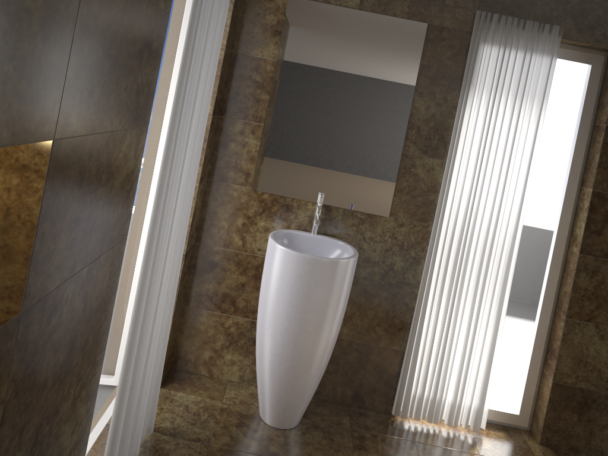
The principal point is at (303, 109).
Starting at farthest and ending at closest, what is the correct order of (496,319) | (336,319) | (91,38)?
(496,319) > (336,319) > (91,38)

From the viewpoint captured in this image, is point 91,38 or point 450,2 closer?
point 91,38

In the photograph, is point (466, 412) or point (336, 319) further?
point (466, 412)

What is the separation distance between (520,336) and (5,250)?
4478mm

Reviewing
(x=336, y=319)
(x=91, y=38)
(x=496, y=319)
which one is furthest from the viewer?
(x=496, y=319)

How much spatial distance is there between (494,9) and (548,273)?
151 centimetres

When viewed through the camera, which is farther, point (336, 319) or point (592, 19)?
point (592, 19)

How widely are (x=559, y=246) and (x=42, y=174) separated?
2784mm

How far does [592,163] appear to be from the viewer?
2.83 m

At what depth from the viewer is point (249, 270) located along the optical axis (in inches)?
111

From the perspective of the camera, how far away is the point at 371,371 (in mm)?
2821

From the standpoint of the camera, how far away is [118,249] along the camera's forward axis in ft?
5.12

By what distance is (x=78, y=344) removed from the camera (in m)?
1.39

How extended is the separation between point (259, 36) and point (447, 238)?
4.94 feet

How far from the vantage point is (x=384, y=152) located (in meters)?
2.79

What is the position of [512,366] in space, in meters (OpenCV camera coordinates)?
(1.54, 1.89, 3.79)

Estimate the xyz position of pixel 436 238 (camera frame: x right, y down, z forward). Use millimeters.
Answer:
(719, 699, 2794)

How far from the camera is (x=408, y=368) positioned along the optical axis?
9.07 ft

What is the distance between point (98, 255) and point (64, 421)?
46 centimetres

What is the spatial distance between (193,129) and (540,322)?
226 cm

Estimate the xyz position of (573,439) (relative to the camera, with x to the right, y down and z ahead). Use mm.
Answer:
(1475, 1799, 2806)

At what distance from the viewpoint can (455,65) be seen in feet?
9.14

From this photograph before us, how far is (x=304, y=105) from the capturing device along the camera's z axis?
280 cm
